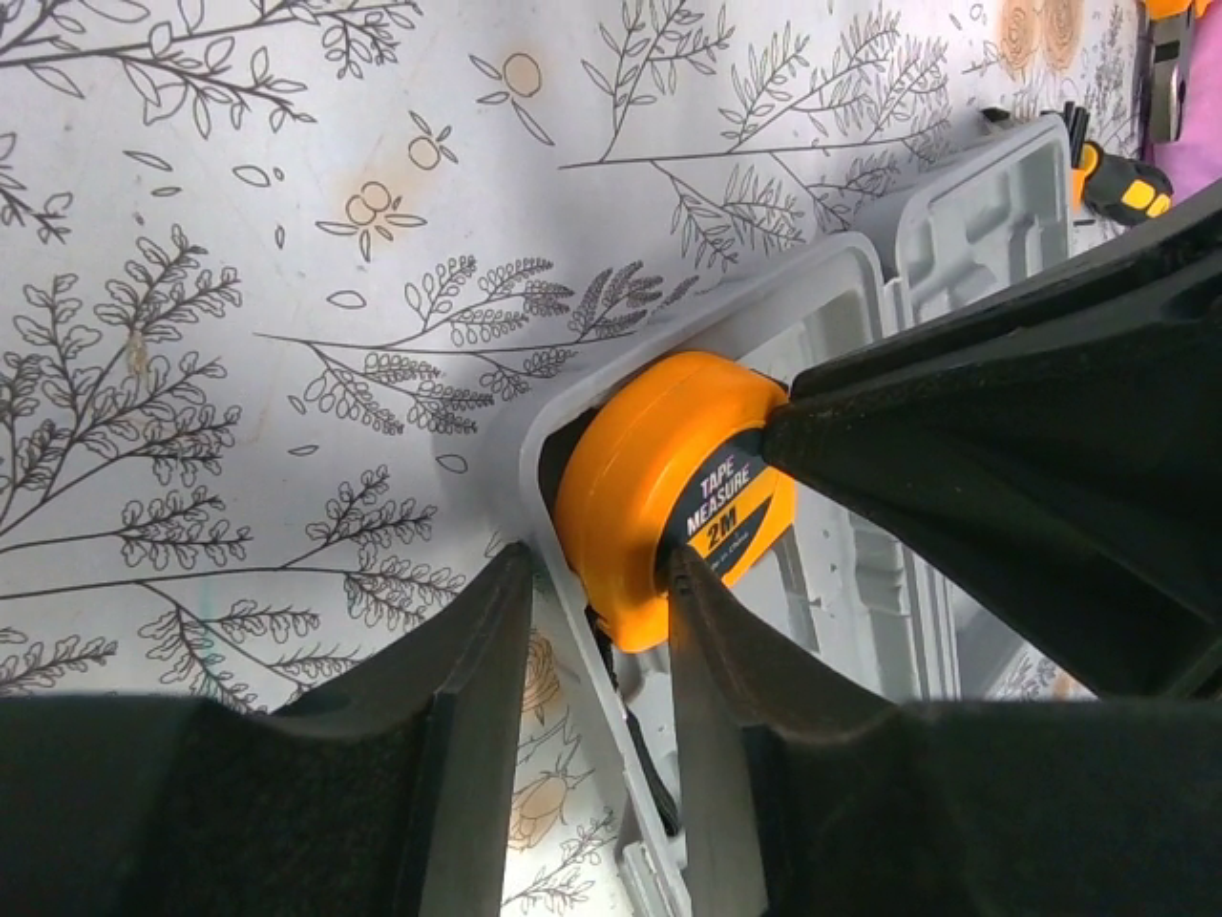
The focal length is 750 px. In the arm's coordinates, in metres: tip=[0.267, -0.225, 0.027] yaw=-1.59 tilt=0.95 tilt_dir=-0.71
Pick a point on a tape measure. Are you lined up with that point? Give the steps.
Tape measure: pixel (669, 472)
Where the gripper would land if lowered vertically: (596, 561)
Gap right in the image ≈ 0.002 m
Gap up in the image ≈ 0.021 m
Image right, in the arm's axes = (cos(yaw), sin(yaw)) = (cos(-1.59), sin(-1.59)) = (-0.019, -1.000)
Image up, in the arm's axes = (-sin(yaw), cos(yaw)) = (1.000, -0.019)
Move = gap right × image right + gap up × image up = 0.002 × (-0.019, -1.000) + 0.021 × (1.000, -0.019) = (0.021, -0.002) m
Goal = tip + move = (0.267, -0.225) + (0.021, -0.002) = (0.288, -0.227) m
Length of the move = √(0.021² + (-0.002)²) = 0.021 m
Lined up (within 0.02 m)? 0.021 ≥ 0.02, so no
